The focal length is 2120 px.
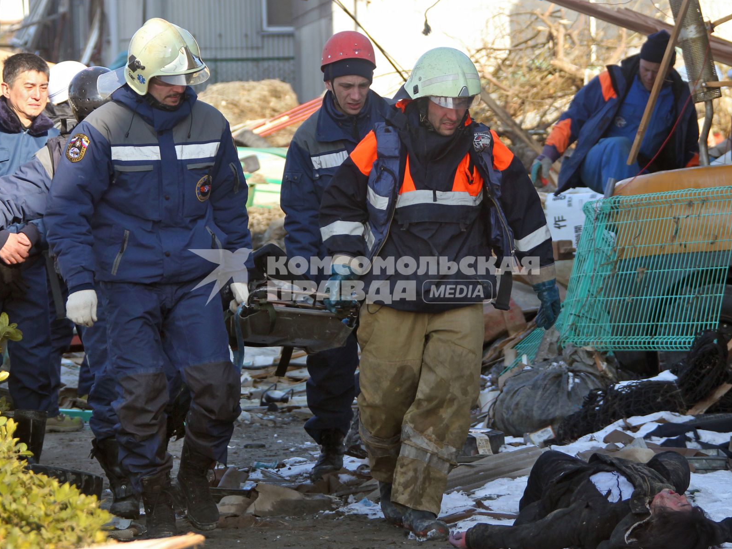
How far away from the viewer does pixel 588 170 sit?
50.5ft

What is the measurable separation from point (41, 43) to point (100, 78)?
139 feet

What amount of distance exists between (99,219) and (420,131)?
4.55 feet

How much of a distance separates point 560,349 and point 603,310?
0.61m

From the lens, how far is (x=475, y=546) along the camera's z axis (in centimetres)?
814

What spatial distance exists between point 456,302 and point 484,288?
0.16 m

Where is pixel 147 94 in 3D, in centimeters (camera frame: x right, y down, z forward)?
(-90, -74, 876)

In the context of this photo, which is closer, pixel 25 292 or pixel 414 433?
pixel 414 433

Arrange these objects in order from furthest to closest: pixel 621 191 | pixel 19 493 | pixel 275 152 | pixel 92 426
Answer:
1. pixel 275 152
2. pixel 621 191
3. pixel 92 426
4. pixel 19 493

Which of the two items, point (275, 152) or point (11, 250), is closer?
point (11, 250)

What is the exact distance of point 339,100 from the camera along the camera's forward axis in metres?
10.8

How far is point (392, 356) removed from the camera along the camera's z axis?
8.88m

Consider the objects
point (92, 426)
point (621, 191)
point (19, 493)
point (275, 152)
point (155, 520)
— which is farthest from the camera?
point (275, 152)

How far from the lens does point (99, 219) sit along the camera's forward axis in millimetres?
8749

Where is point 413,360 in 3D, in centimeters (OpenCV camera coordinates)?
(20, 36, 892)

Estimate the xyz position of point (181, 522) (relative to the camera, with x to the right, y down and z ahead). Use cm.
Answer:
(-81, 108, 925)

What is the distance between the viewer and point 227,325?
9.80 metres

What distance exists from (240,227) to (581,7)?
23.0 ft

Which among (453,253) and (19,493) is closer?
(19,493)

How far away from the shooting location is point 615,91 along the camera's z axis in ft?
50.4

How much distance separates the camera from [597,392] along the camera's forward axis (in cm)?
1216

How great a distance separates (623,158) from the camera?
14895mm

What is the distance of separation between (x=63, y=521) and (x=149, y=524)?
3.99 metres
